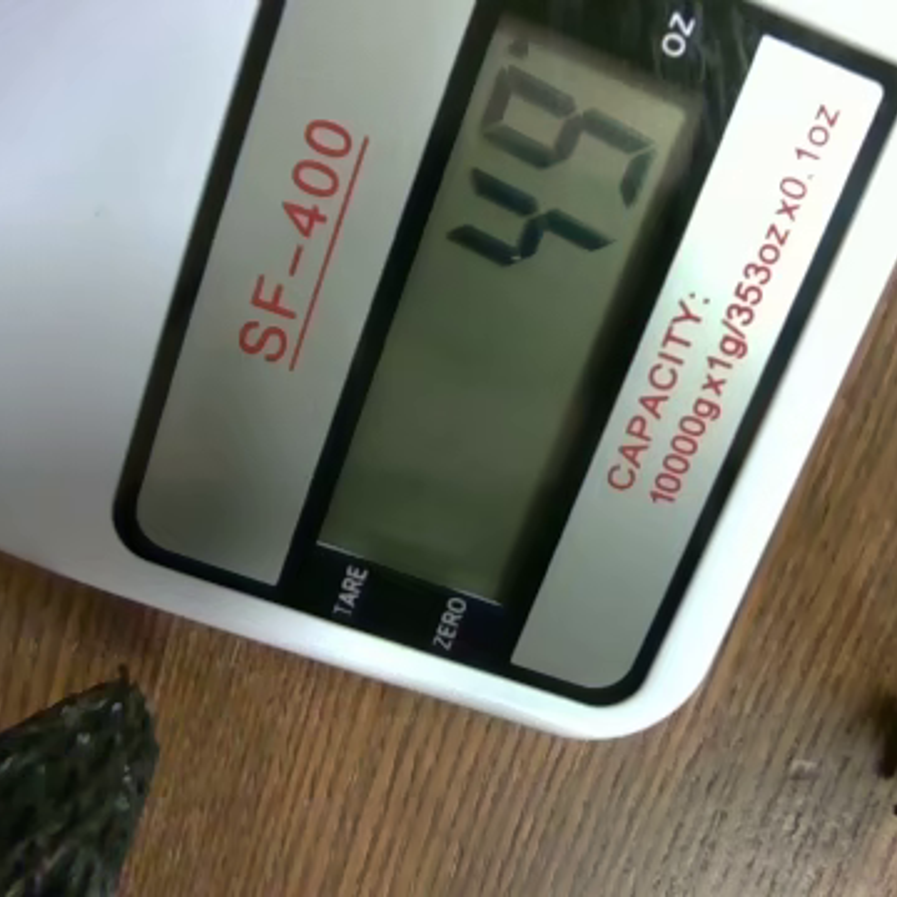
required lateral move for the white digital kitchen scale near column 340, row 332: Left
